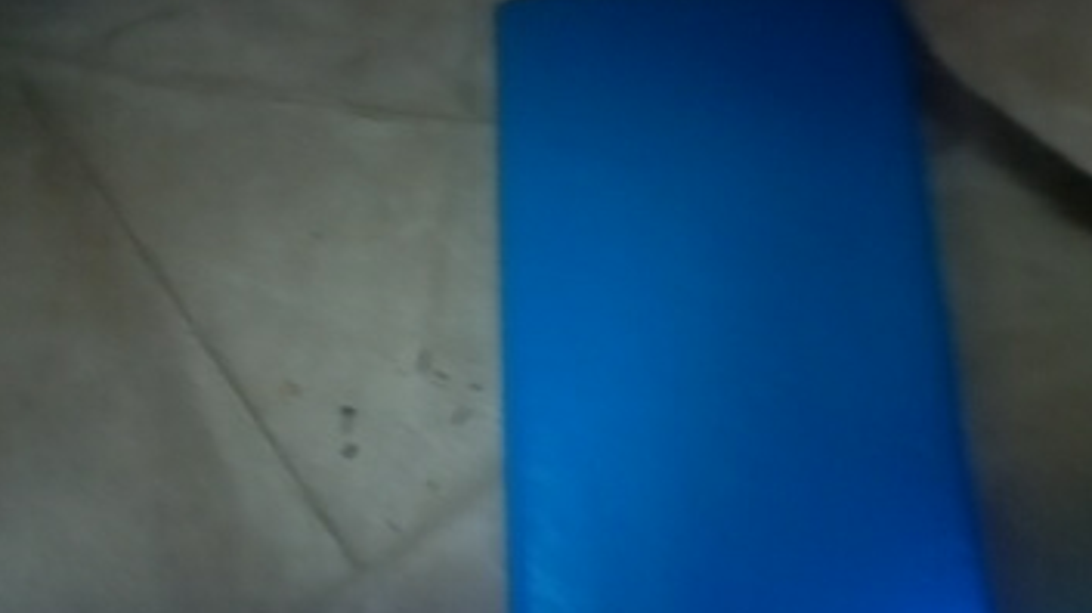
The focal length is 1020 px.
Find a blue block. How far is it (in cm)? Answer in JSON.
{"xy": [737, 447], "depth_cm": 6.4}
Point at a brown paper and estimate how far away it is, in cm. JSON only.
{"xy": [54, 351], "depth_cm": 7.9}
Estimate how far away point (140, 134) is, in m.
0.083
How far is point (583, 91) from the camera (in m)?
0.070
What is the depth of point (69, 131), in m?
0.082
